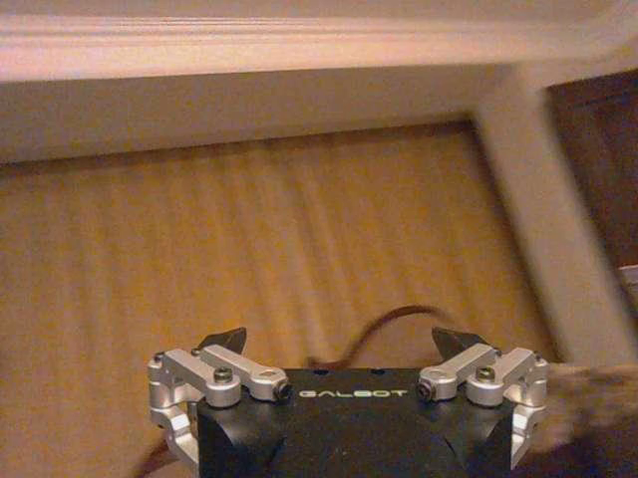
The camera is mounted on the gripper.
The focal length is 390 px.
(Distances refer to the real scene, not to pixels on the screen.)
Question: need distance the point at (22, 354) to the point at (412, 29)
A rough figure will do.
Answer: 2.6 m

Question: The point at (22, 354) — depth? A rough figure will do.
Answer: 1.9 m

Question: How far is the point at (442, 119) from where the picture was taken? A rough figure will do.
Answer: 2.9 m

Question: i need the depth for the point at (60, 241)
A rough figure will do.
Answer: 2.1 m

Question: What's the depth of the point at (388, 79) in this frame? A rough figure will do.
Answer: 2.1 m

Question: Which is closer: the point at (346, 120), the point at (412, 29)?
Answer: the point at (412, 29)

Question: does the point at (217, 242) sit further than 5 m away from the lens
Reply YES or NO.
Answer: NO

